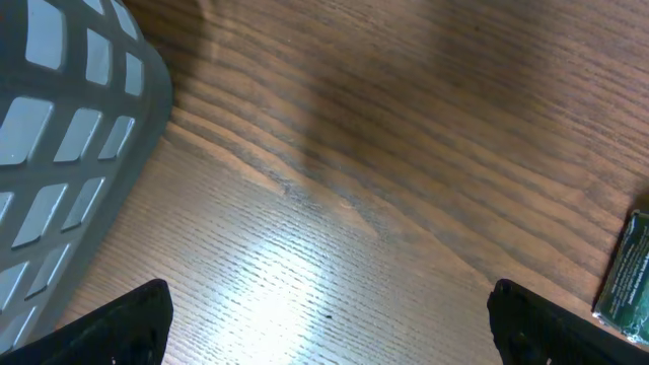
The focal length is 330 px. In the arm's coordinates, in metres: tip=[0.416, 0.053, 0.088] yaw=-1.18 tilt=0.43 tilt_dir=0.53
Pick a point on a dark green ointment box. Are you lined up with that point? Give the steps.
Dark green ointment box: pixel (621, 312)
Spot straight below the gripper: (336, 235)
Error right in the picture ≈ 0.151 m
Error up in the picture ≈ -0.034 m
Picture right, in the arm's axes = (cos(yaw), sin(yaw)) = (cos(-1.18), sin(-1.18)) = (0.381, -0.925)
Picture up, in the arm's axes = (-sin(yaw), cos(yaw)) = (0.925, 0.381)
Move = error right × picture right + error up × picture up = 0.151 × (0.381, -0.925) + (-0.034) × (0.925, 0.381) = (0.026, -0.153) m
Goal = tip + move = (0.416, 0.053) + (0.026, -0.153) = (0.442, -0.100) m
Distance to move = √(0.026² + (-0.153)²) = 0.155 m
Lined up (within 0.02 m)? 0.155 ≥ 0.02, so no
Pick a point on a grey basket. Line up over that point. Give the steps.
Grey basket: pixel (86, 84)
Spot straight below the gripper: (336, 235)
Error right in the picture ≈ -0.090 m
Error up in the picture ≈ 0.068 m
Picture right, in the arm's axes = (cos(yaw), sin(yaw)) = (cos(-1.18), sin(-1.18)) = (0.381, -0.925)
Picture up, in the arm's axes = (-sin(yaw), cos(yaw)) = (0.925, 0.381)
Move = error right × picture right + error up × picture up = -0.090 × (0.381, -0.925) + 0.068 × (0.925, 0.381) = (0.029, 0.109) m
Goal = tip + move = (0.416, 0.053) + (0.029, 0.109) = (0.445, 0.162) m
Distance to move = √(0.029² + 0.109²) = 0.113 m
Lined up before moving (within 0.02 m)? 0.113 ≥ 0.02, so no
